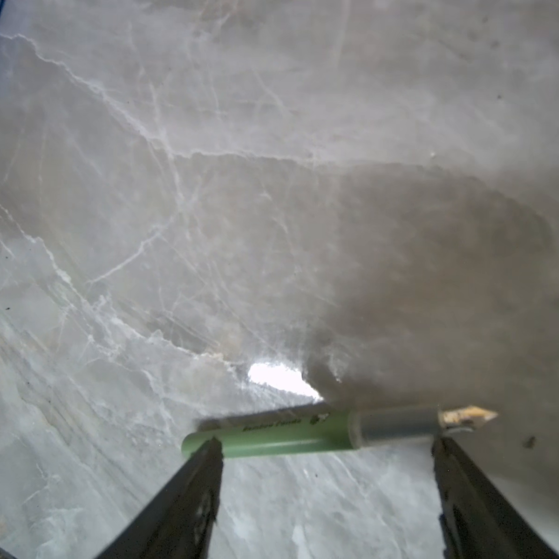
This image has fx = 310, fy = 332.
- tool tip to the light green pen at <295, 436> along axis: 1.7 centimeters
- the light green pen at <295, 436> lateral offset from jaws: 1.0 centimeters to the left
